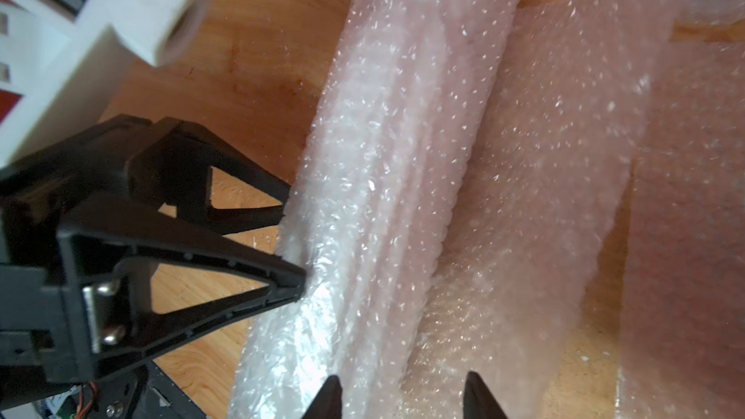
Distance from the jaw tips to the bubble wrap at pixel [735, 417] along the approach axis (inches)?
1.2
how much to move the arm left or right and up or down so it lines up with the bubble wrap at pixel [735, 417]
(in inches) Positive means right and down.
+6.2, +2.3
